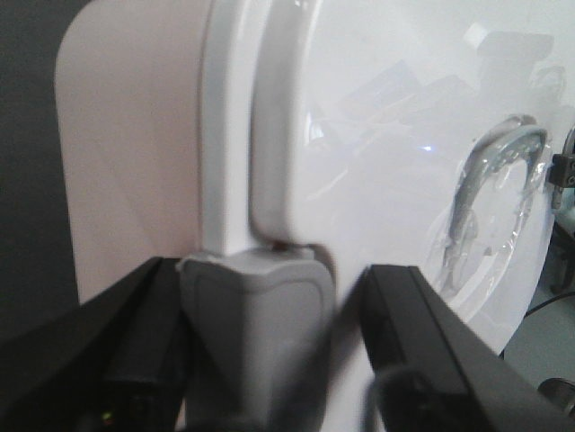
how far is it the lid at x=395, y=179 to the grey clip at x=255, y=332
(in inches) Answer: about 2.3 inches
Check whether the lid at x=395, y=179 lies at a greater depth than the grey clip at x=255, y=332. (yes/no) Answer: yes
What depth does the camera see the surface at x=411, y=232 at? (in inches) Answer: about 5.3 inches
